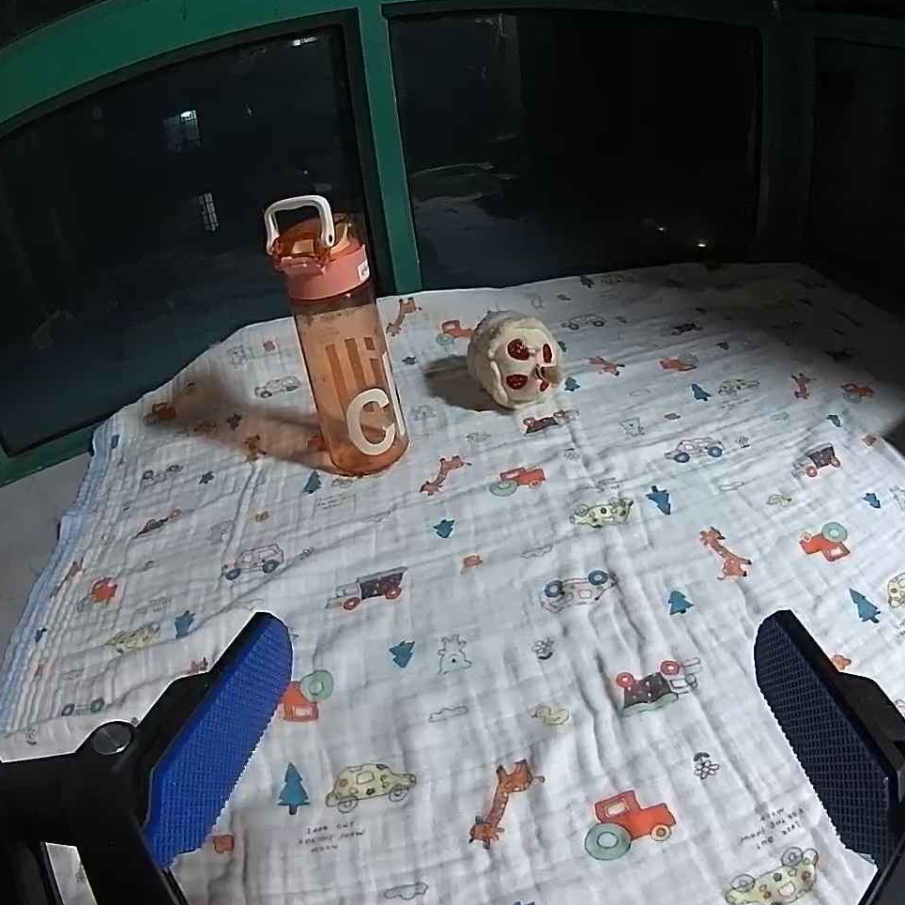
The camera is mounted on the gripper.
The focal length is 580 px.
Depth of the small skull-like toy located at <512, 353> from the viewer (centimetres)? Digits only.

51.2

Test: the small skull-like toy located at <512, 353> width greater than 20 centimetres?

no

